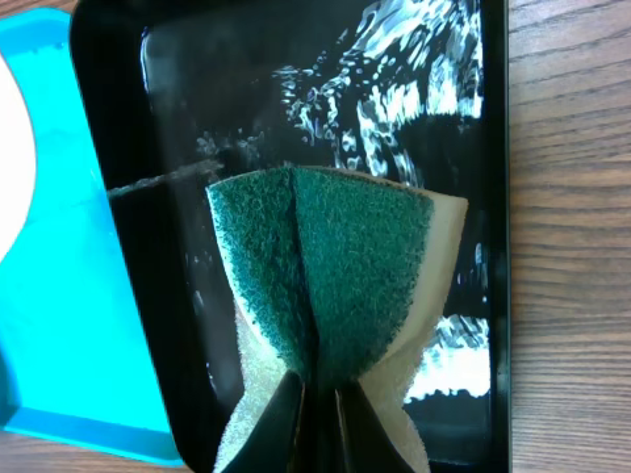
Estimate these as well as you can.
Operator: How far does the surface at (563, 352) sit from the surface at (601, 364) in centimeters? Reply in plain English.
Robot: It comes to 1.7 cm.
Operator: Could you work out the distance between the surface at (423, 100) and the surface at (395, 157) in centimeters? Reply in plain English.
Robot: Around 2.8 cm, point to point.
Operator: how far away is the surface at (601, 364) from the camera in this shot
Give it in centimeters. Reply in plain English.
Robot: It's 19.7 cm away.
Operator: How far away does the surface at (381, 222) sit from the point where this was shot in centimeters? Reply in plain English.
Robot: Maybe 9.3 cm.
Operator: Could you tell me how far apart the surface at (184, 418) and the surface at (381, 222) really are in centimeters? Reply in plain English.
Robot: My estimate is 22.0 cm.
